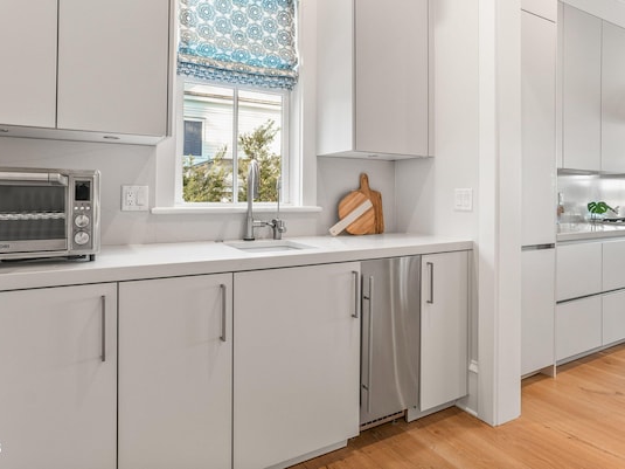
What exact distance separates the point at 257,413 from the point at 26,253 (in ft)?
3.20

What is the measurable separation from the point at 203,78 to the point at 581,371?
2973 millimetres

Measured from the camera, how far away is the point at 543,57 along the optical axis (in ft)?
8.17

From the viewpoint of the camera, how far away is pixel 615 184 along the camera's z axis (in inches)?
165

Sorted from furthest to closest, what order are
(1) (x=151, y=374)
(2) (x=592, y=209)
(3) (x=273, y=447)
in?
1. (2) (x=592, y=209)
2. (3) (x=273, y=447)
3. (1) (x=151, y=374)

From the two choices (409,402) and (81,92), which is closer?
(81,92)

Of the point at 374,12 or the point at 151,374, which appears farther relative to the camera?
the point at 374,12

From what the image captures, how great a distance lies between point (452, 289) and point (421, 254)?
29cm

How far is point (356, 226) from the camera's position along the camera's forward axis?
2506mm

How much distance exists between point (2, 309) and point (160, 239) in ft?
2.97

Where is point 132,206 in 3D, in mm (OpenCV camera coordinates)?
(-855, -133, 1911)

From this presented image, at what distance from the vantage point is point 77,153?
1776 millimetres

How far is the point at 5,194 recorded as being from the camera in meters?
1.23

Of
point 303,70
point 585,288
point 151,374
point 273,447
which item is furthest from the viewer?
point 585,288

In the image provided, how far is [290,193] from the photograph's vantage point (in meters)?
2.48

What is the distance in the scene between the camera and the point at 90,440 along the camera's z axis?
125 cm

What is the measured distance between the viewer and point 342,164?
2572mm

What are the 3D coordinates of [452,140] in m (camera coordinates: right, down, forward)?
(0.76, -0.51, 2.30)

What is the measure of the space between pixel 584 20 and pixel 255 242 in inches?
124

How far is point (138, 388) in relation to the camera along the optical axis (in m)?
1.32

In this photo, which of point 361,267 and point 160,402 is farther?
point 361,267

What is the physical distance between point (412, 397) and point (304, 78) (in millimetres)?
1815

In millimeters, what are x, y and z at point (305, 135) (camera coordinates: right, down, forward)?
(-45, -583, 2424)
